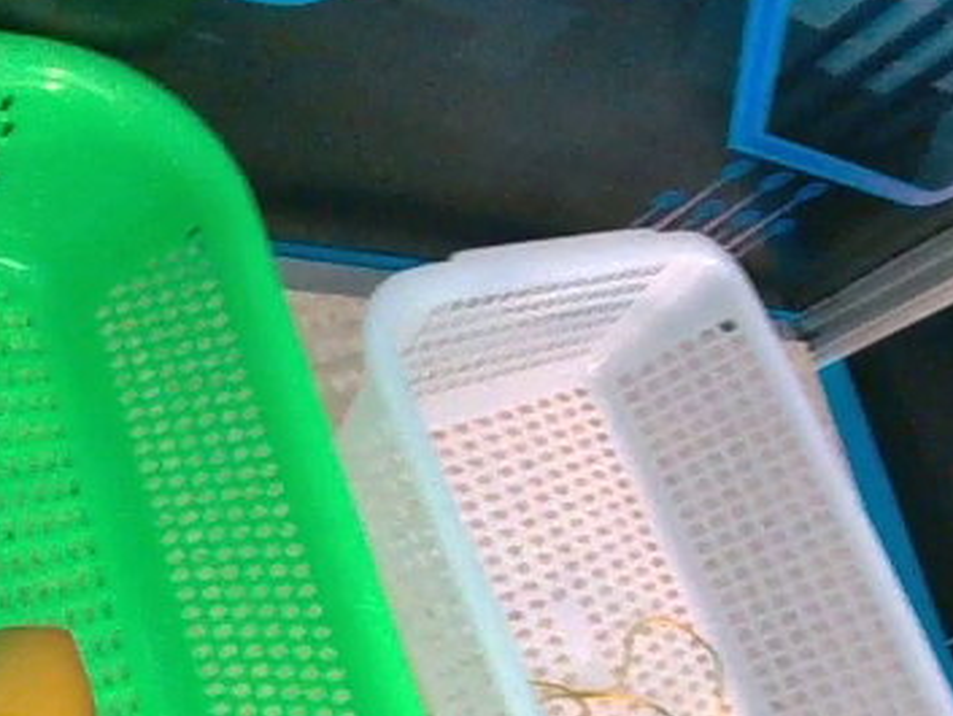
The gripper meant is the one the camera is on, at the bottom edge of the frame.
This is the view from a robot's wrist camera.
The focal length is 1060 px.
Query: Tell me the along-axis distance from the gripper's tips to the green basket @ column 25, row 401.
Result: 26.3 cm
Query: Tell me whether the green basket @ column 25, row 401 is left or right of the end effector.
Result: left
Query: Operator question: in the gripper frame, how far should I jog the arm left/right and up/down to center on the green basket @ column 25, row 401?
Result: left: 22.0 cm / down: 13.9 cm
